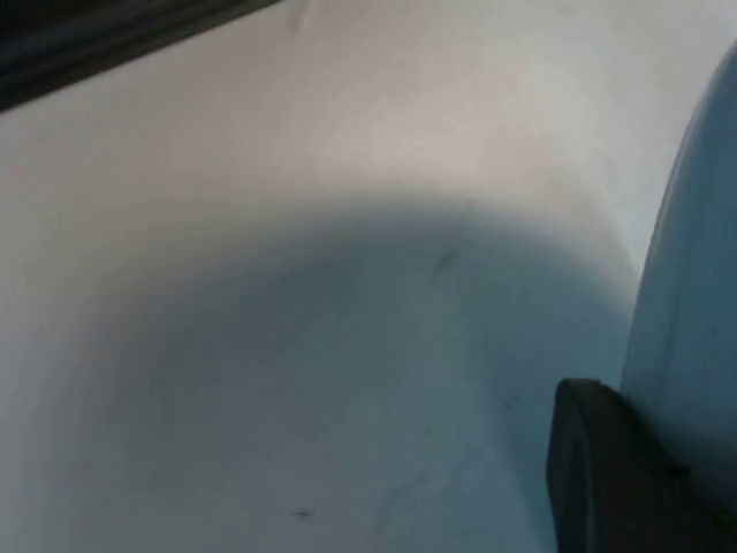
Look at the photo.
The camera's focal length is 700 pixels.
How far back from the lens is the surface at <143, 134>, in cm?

Estimated at 12.3 centimeters.

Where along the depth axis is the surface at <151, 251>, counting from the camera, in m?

About 0.120 meters from the camera.

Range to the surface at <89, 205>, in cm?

11.7 centimeters.

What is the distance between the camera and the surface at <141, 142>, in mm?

123 millimeters from the camera.

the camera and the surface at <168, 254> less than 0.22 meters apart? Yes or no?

Yes

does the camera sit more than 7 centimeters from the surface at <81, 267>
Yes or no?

Yes

